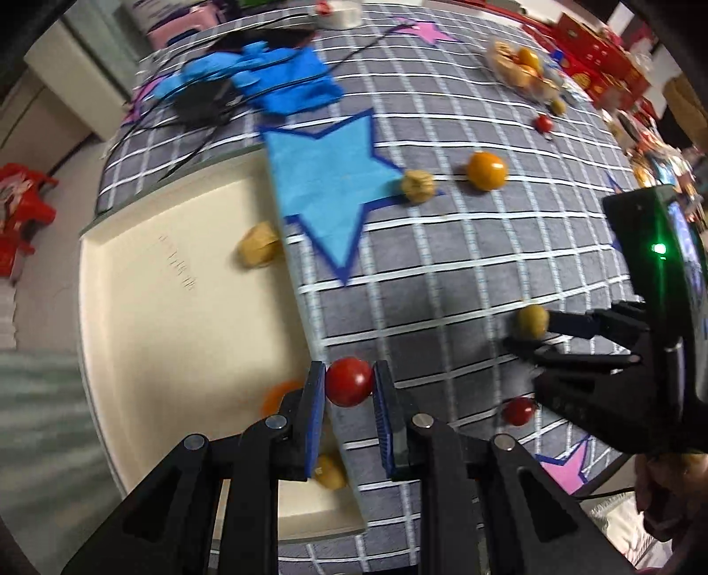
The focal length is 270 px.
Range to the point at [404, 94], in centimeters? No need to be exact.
21 centimeters.
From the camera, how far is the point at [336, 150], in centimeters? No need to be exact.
20 centimeters.
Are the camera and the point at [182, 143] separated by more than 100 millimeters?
Yes.
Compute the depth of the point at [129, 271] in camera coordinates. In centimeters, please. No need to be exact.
18 centimeters.
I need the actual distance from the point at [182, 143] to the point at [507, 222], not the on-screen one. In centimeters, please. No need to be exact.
31 centimeters.
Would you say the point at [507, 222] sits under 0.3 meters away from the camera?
Yes.
